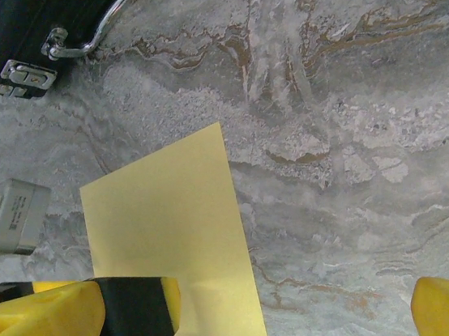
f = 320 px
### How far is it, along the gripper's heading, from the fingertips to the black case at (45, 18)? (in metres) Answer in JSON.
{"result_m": 0.215}

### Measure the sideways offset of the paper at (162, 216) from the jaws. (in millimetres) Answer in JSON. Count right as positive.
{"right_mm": -74}

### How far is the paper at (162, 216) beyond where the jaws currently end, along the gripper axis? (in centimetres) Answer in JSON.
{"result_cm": 14.4}

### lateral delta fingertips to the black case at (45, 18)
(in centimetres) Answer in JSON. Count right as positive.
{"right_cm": -16.9}

